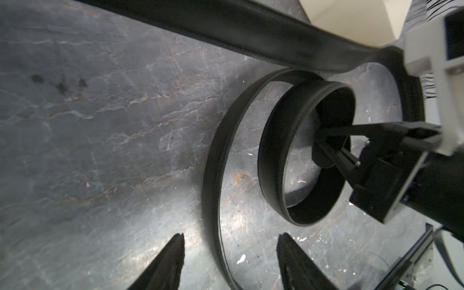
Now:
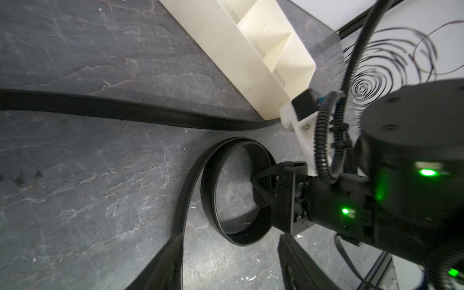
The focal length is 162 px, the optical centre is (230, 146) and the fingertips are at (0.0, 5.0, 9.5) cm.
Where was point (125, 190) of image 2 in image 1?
[180, 120]
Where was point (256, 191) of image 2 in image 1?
[321, 149]
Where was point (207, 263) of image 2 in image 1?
[261, 217]
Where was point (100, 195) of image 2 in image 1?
[153, 122]
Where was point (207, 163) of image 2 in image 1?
[275, 108]
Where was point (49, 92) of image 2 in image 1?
out of view
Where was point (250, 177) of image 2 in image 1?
[315, 131]
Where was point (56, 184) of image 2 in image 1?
[103, 99]
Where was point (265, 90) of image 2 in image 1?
[353, 13]
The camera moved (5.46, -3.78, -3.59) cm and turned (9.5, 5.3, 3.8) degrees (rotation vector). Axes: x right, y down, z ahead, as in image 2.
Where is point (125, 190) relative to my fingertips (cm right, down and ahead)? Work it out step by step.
Same point in image 1: (180, 120)
Lens distortion: small, but non-square pixels can throw off triangulation
Depth by eye ≈ 17.3 cm
Right of the camera ≈ -11.2 cm
Down from the camera ≈ 4.4 cm
From the fingertips = (right, down, depth) - fingertips = (-11.2, 4.4, 17.3) - (0.0, 5.0, 9.5) = (-11.2, -0.6, 7.8) cm
Between the fingers? no
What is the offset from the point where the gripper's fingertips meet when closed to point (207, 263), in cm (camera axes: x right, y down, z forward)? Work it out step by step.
Same point in image 1: (261, 217)
Lens distortion: small
Without the rotation = (261, 217) rotated by (-9.5, -5.3, -3.8) degrees = (254, 248)
Parallax in x = 254 - 207 = 47 px
Pixels from centre = 254 - 230 = 24 px
Depth = (focal length · move right - pixels from centre · move ahead) / parallax = (162 · 5.46 - 24 · (-3.59)) / 47 = (884.52 - (-86.16)) / 47 = 970.68 / 47 = 20.7 cm
Right of the camera ≈ -3.0 cm
Down from the camera ≈ 14.1 cm
From the fingertips = (right, down, depth) - fingertips = (-3.0, 14.1, 20.7) - (0.0, 5.0, 9.5) = (-3.0, 9.1, 11.2) cm
Between the fingers? no
